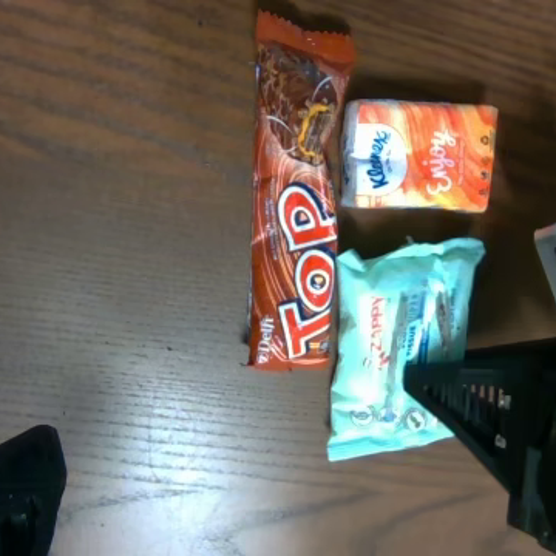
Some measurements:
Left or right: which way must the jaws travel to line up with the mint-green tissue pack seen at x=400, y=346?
Relative to the end effector, the mint-green tissue pack seen at x=400, y=346 falls on the right.

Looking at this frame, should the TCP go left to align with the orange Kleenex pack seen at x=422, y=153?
no

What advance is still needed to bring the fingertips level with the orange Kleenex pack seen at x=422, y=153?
The approach depth from the fingertips to the orange Kleenex pack seen at x=422, y=153 is about 0.175 metres.

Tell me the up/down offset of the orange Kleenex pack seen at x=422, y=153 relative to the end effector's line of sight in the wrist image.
Measured in the wrist cam image, the orange Kleenex pack seen at x=422, y=153's vertical distance from the end effector's aim line is 0.020 metres up.

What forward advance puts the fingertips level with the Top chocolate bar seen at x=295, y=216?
Along the tool axis, the Top chocolate bar seen at x=295, y=216 sits beyond the tool tip by 0.165 metres.

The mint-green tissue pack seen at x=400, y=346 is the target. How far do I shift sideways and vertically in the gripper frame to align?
To center the mint-green tissue pack seen at x=400, y=346 on the tool axis, the gripper moves 0.054 metres right and 0.074 metres down.

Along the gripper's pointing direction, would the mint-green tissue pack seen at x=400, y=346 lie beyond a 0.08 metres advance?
yes

